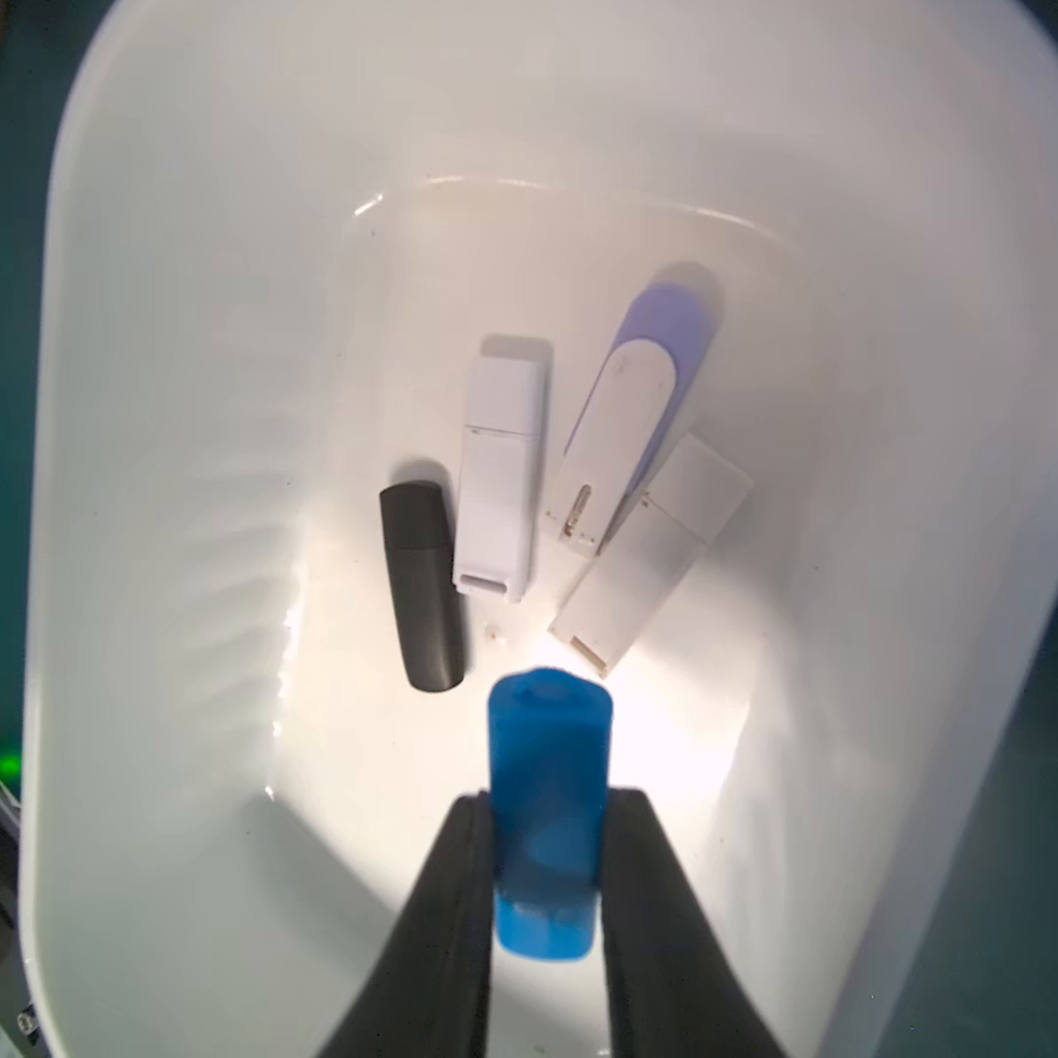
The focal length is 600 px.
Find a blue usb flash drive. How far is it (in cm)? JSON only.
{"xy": [549, 776], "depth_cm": 8.3}
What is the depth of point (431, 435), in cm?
15.6
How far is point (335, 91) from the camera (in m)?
0.125
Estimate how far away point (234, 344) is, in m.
0.137
